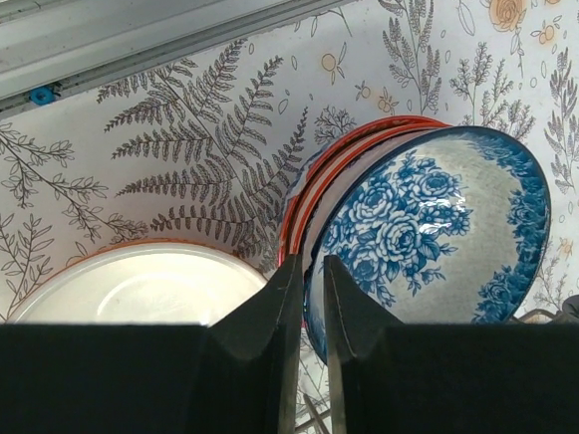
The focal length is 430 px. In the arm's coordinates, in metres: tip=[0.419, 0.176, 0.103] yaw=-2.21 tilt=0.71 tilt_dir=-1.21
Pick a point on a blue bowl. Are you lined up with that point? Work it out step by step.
Blue bowl: pixel (437, 229)
Spot straight below the gripper: (299, 244)
Error right in the image ≈ 0.085 m
Error up in the image ≈ -0.014 m (measured parallel to the ground, though from here the point appears above the landing spot)
Image right, in the arm's axes = (cos(yaw), sin(yaw)) = (cos(-2.21), sin(-2.21)) = (-0.597, -0.803)
Image up, in the arm's axes = (-sin(yaw), cos(yaw)) = (0.803, -0.597)
Move = error right * image right + error up * image up = 0.085 * (-0.597, -0.803) + (-0.014) * (0.803, -0.597) = (-0.062, -0.060) m
Goal = tip + move = (0.419, 0.176) + (-0.062, -0.060) = (0.357, 0.116) m
Length of the move = sqrt((-0.062)^2 + (-0.060)^2) = 0.086 m
Lined up (within 0.02 m)? 0.086 >= 0.02, so no
